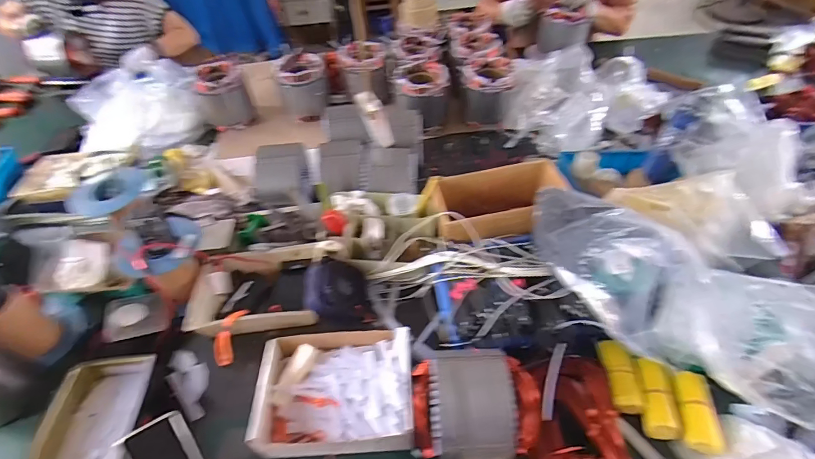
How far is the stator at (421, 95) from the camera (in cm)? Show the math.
Opposite edges: (426, 61), (426, 130)
Actual span ≈ 20.5 cm
Span in the image = 130 - 61 = 69 px
Focal length ≈ 410 px
Depth = focal length · actual span / span in the image = 410 · 20.5 / 69 = 121.8 cm
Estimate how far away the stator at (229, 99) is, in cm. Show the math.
Opposite edges: (215, 61), (234, 128)
Actual span ≈ 22.3 cm
Span in the image = √((234 - 215)² + (128 - 61)²) = 70 px
Depth = focal length · actual span / span in the image = 410 · 22.3 / 70 = 130.6 cm
